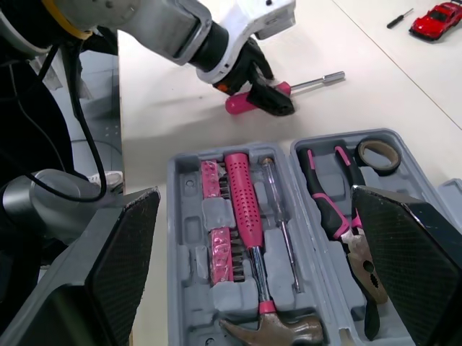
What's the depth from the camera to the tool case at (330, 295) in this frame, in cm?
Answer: 21.5 cm.
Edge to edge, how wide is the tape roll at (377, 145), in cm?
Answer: 4.4 cm.
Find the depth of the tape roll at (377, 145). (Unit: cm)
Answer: 30.0 cm.
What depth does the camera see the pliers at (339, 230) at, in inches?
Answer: 9.6 in.
